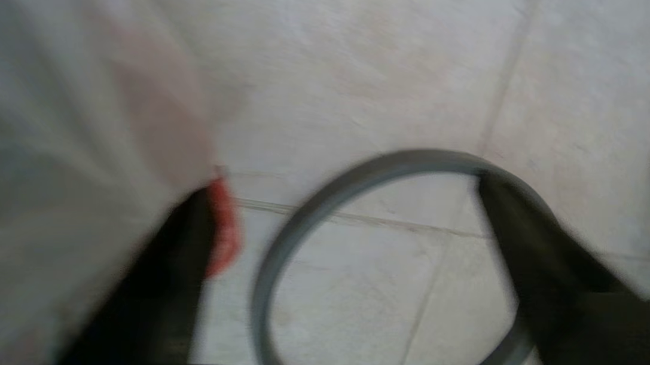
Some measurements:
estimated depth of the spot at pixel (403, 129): 10 in
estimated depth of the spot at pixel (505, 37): 10 in
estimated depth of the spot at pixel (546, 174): 11 in
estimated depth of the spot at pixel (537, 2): 10 in
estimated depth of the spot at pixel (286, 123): 9 in
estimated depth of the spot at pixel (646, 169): 12 in
